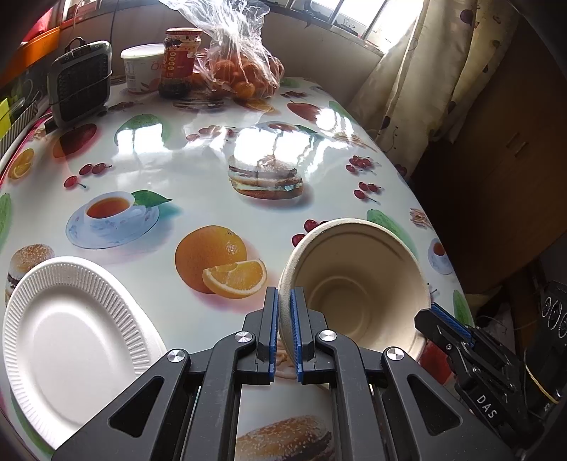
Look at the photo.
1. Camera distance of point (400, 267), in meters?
0.167 meters
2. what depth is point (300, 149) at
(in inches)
12.2 inches
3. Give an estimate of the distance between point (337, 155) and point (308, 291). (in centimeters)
25.8 centimeters
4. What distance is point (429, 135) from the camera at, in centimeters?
45.2 centimeters
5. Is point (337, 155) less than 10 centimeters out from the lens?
no
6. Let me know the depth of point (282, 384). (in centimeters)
14.6 centimeters
